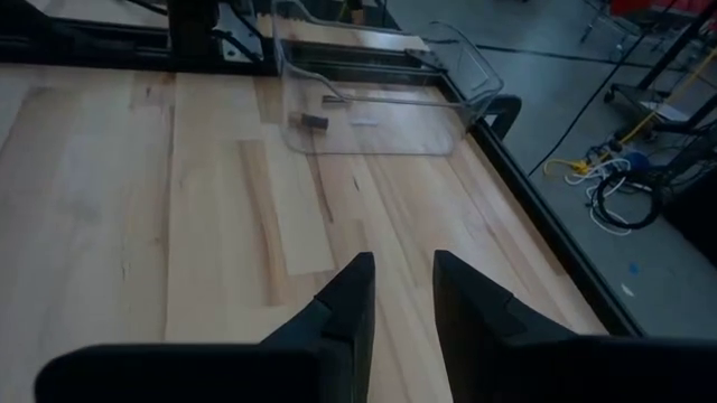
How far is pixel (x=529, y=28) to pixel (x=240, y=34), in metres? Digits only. 3.66
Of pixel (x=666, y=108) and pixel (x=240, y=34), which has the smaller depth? pixel (x=240, y=34)
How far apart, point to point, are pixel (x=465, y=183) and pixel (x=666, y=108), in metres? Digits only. 2.87
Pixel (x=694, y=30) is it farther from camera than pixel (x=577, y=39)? No.
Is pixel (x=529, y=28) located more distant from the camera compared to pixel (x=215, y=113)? Yes.
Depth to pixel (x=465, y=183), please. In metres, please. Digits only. 0.45
